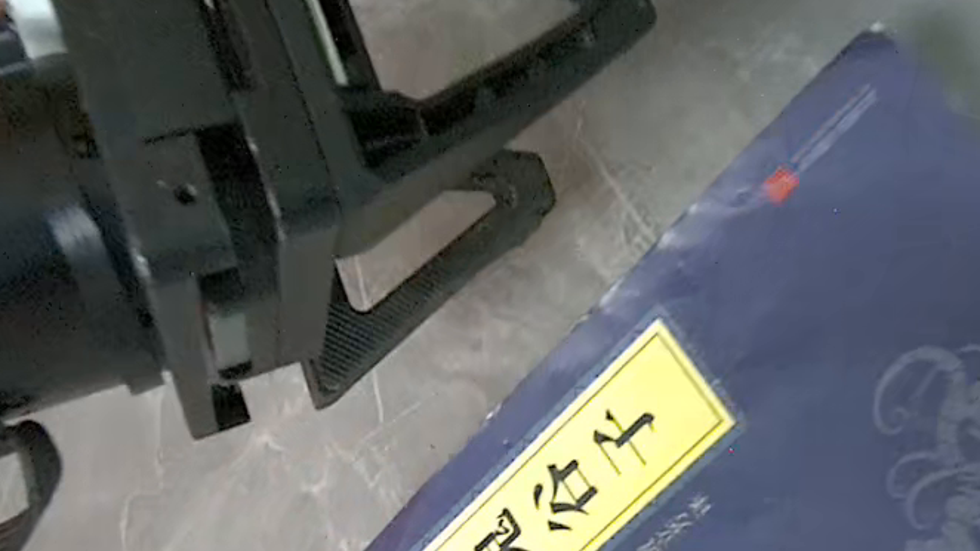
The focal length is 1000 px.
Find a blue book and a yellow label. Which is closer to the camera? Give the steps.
Blue book: pixel (869, 499), depth ≈ 21.4 cm
Yellow label: pixel (643, 425), depth ≈ 24.4 cm
Depths: 21.4 < 24.4
Closer: blue book
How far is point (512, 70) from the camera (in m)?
0.170
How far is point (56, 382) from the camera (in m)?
0.172
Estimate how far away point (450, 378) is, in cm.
30.5
